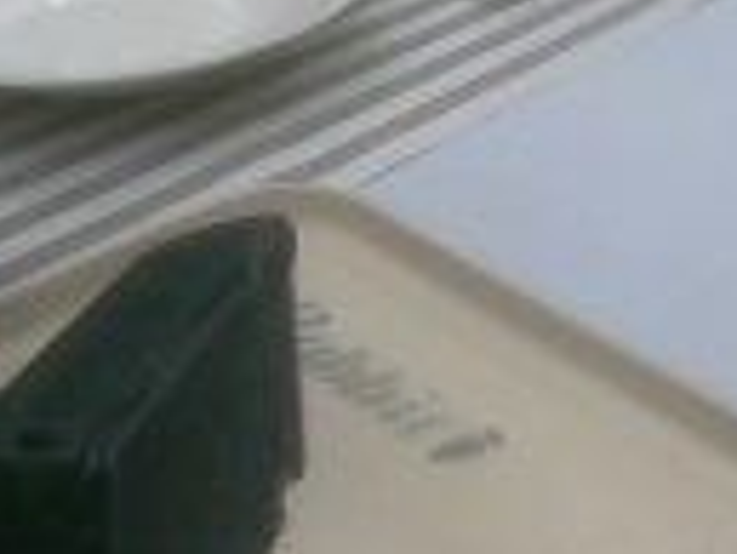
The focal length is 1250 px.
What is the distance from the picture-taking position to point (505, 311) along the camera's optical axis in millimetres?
359

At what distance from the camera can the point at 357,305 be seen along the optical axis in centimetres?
37.3

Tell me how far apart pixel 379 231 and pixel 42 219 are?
4.47 inches

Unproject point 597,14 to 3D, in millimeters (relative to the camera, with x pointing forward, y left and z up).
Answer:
(540, -102, 117)

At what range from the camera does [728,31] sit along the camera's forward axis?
1.716 feet

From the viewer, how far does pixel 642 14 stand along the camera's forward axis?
1.768ft

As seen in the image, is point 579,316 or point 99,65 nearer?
point 579,316

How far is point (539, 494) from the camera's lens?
30.7 cm

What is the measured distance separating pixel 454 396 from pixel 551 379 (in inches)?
1.06

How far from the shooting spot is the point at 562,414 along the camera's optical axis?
32.8 cm

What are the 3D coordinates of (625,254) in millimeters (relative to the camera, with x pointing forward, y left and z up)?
(397, -84, 7)

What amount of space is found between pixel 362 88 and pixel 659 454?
22.8 centimetres

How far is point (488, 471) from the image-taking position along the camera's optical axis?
315 millimetres

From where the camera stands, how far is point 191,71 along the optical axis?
1.459ft

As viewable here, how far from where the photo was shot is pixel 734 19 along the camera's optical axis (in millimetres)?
533

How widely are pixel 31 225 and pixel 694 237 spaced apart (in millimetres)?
216

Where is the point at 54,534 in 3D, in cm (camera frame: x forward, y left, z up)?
(7.1, 1.6, -1.3)

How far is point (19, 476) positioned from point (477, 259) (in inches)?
13.17

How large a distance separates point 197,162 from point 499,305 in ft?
0.468
